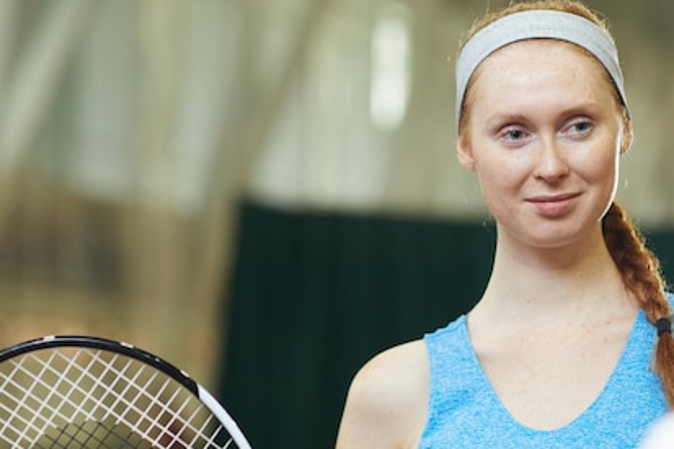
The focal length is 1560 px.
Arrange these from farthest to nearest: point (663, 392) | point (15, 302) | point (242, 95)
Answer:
1. point (242, 95)
2. point (15, 302)
3. point (663, 392)

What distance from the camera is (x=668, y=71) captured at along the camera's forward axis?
28.3ft

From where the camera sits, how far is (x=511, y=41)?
186 cm

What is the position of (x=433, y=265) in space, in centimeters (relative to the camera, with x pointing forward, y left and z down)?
(693, -43, 18)

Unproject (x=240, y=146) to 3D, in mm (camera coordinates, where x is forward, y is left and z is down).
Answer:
(6479, 398, -324)

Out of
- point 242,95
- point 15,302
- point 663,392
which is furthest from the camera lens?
point 242,95

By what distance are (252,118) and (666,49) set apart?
3.07 m

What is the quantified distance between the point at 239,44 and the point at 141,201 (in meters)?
0.86

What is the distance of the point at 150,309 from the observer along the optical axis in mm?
6075

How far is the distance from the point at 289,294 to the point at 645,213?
9.88 feet

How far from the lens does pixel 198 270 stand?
627 cm

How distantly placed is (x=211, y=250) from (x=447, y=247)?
121 centimetres

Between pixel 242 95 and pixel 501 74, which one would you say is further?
pixel 242 95

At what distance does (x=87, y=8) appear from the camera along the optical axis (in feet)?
18.6

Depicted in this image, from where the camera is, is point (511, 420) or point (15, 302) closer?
point (511, 420)

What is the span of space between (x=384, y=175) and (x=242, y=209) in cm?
113

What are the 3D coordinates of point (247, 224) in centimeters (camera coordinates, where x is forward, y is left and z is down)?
(630, 36, 0)

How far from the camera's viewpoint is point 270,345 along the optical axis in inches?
248

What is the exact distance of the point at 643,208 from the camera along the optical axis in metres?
8.71

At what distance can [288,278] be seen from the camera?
21.0ft

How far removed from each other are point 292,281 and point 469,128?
4539mm

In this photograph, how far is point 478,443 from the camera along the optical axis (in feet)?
5.82

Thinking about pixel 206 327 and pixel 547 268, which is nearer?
pixel 547 268
